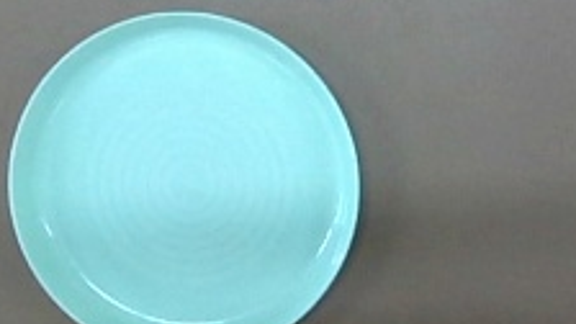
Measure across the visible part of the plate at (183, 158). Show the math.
Physical span ≈ 18.4 cm
Edge pixels: (9, 186), (358, 186)
Apparent span = 358 - 9 = 349 px
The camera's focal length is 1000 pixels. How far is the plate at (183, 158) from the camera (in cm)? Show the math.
Distance = focal length * physical span / apparent span = 1000 * 18.4 / 349 = 52.7 cm
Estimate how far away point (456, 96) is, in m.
0.53
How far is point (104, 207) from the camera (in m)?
0.54
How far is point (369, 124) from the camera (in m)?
0.53
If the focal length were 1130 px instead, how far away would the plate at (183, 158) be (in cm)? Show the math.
Distance = focal length * physical span / apparent span = 1130 * 18.4 / 349 = 59.6 cm
